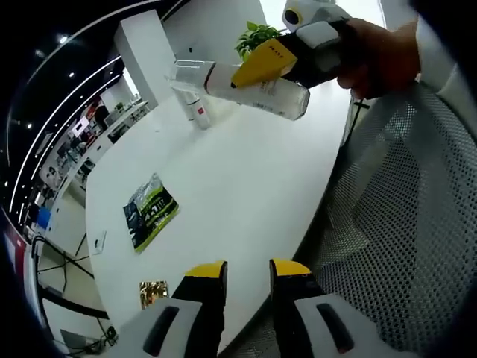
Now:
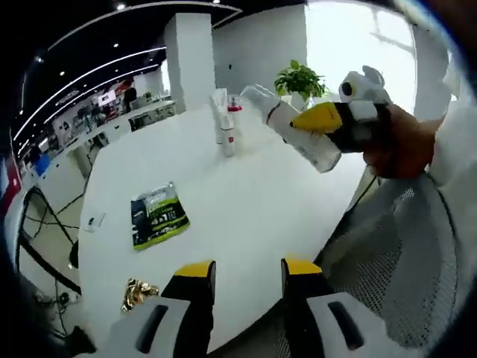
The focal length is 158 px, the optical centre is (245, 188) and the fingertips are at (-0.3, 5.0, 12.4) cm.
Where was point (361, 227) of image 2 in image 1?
[361, 160]
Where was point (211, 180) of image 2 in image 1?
[191, 157]
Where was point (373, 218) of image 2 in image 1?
[373, 145]
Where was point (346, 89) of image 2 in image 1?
[291, 17]
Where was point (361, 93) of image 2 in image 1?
[310, 16]
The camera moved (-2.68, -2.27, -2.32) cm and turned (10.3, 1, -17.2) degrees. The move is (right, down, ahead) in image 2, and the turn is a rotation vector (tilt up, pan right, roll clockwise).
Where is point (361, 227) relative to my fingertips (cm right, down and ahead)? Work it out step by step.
In image 1: (361, 160)
Lens distortion: too large to triangulate
Estimated depth ≈ 19.7 cm
Right of the camera ≈ 18.5 cm
Down from the camera ≈ 6.2 cm
From the fingertips = (right, down, depth) − fingertips = (18.5, 6.2, 19.7) − (-0.3, 5.0, 12.4) = (18.8, 1.2, 7.3) cm
Would the fingertips close on that exact spot? no
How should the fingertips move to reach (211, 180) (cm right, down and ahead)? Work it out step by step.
In image 1: (191, 157)
Lens distortion: too large to triangulate
Estimated depth ≈ 34.8 cm
Right of the camera ≈ -7.7 cm
Down from the camera ≈ -1.8 cm
From the fingertips = (right, down, depth) − fingertips = (-7.7, -1.8, 34.8) − (-0.3, 5.0, 12.4) = (-7.4, -6.8, 22.4) cm
Would the fingertips close on that exact spot? no
